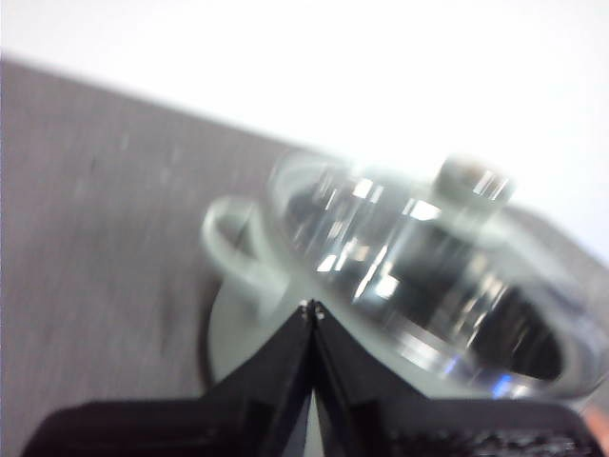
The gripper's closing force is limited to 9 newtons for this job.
Now find how far the pot at (239,333) is from point (207,166). Roughly is fine. Don't use digits. -> Thirty-seven centimetres.
Please report how much more distance separates the camera from point (207,166) than from the pot at (239,333). Roughly is fine. Don't use digits. -> Thirty-three centimetres.
Estimate how far from the lens point (303,415) is. Roughly is fine. Don't use digits. -> Eleven centimetres.
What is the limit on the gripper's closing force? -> The closing force is limited to 9 newtons.
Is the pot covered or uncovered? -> Covered
Farther one, point (86,32) or point (51,348)? -> Point (86,32).
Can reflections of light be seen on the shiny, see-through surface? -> Yes, they can
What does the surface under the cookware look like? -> A dark, greyish-brown flat surface
